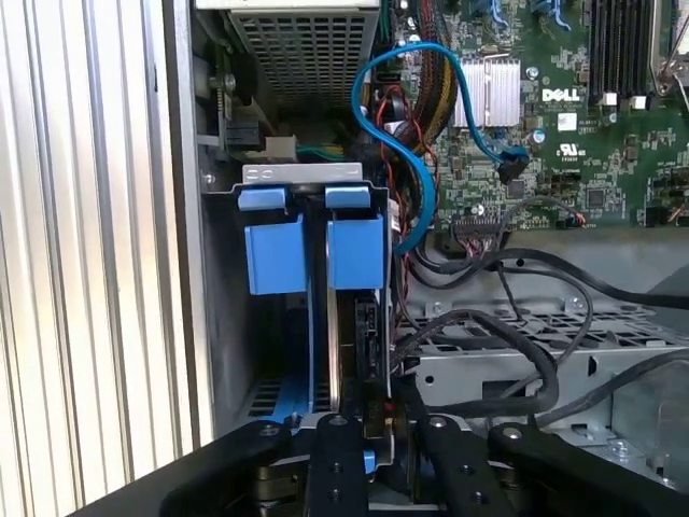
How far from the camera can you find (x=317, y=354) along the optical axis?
0.199 metres

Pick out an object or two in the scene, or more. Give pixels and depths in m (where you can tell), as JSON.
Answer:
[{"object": "disk", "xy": [361, 324], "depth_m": 0.169}, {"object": "blue data cable", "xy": [407, 154]}]

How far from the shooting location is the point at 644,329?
0.261 m

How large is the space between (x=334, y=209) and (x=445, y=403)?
0.130 m

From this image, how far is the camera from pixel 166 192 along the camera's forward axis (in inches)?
12.07

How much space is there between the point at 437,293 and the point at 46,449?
314mm

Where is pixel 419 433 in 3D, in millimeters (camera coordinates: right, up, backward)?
(19, -43, -108)

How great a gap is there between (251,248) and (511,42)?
0.242 meters

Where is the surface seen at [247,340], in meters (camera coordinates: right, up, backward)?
(-0.052, -0.041, -0.228)

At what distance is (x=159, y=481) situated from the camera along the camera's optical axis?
0.268ft

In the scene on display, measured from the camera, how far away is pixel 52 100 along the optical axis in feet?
0.968

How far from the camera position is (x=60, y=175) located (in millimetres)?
300

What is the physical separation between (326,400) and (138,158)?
22.3cm

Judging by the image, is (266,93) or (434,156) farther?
(434,156)

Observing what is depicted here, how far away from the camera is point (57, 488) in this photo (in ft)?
1.044

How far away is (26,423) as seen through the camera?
31.4 cm

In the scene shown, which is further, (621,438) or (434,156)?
(434,156)

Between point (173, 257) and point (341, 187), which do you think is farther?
point (173, 257)
